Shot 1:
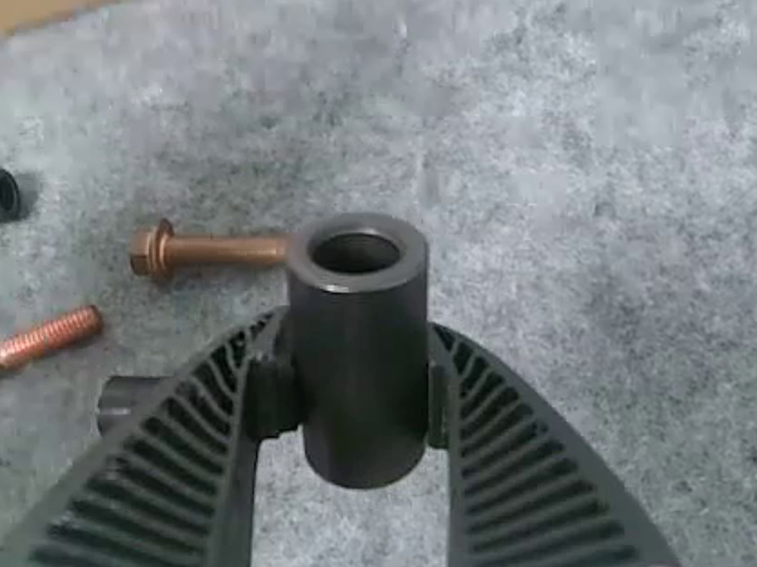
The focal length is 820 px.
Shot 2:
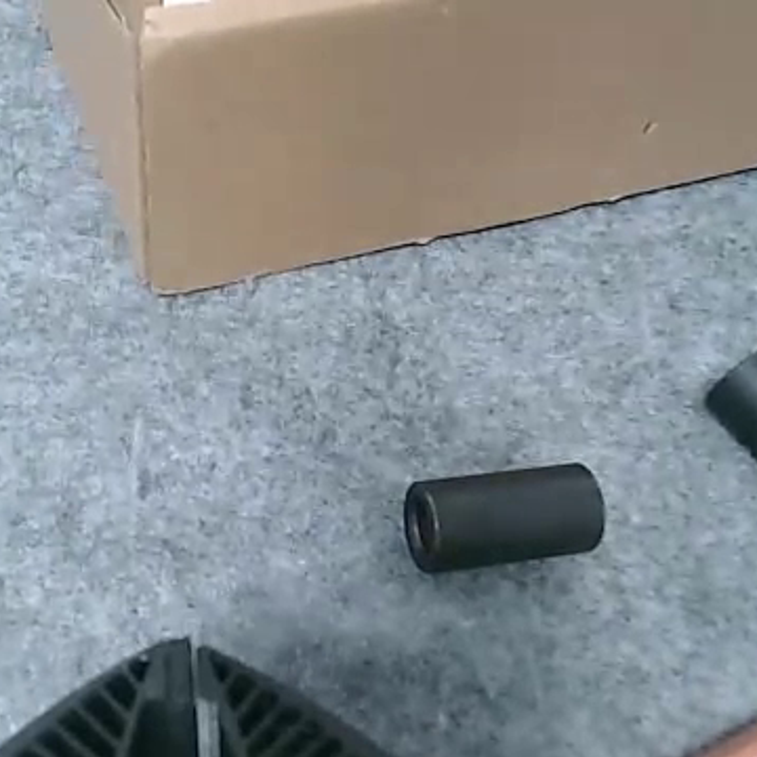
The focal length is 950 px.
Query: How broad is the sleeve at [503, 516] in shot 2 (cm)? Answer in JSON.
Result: {"value_cm": 1.8}
